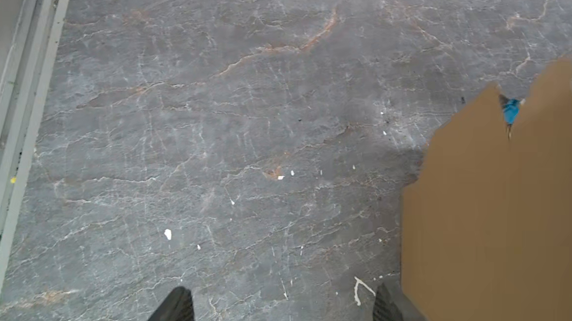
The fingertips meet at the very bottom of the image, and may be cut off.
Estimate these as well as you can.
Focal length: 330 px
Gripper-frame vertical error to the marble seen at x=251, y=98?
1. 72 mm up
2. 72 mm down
2

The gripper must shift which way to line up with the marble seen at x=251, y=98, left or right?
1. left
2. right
1

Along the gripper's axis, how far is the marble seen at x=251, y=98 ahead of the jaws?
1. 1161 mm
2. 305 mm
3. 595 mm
2

